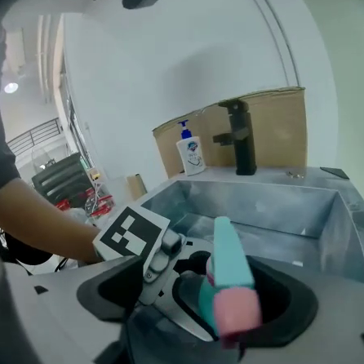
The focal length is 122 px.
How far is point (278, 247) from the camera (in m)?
0.234
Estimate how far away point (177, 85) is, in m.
0.380
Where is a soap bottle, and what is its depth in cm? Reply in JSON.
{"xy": [189, 148], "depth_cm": 36.6}
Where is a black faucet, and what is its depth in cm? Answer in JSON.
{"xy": [236, 136], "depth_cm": 18.7}
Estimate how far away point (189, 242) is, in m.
0.187
